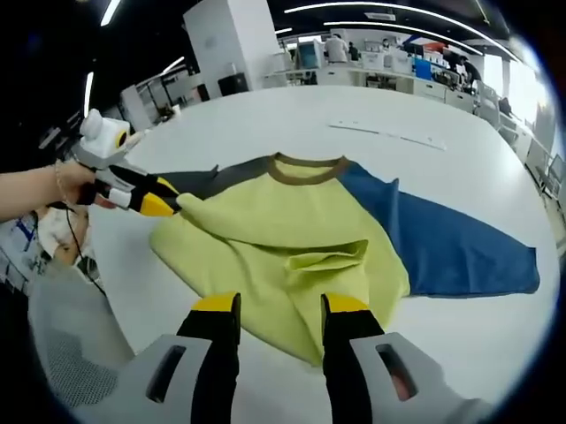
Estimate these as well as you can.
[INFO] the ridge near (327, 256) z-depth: 0.170 m.
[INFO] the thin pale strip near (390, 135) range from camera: 0.337 m.
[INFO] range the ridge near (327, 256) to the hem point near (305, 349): 0.089 m.
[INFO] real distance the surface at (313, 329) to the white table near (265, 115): 0.604 m.
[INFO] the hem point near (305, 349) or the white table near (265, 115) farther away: The white table.
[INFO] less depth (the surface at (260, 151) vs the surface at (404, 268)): The surface at (404, 268).
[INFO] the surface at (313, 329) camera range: 0.130 m.
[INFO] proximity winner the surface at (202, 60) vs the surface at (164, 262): The surface at (164, 262).
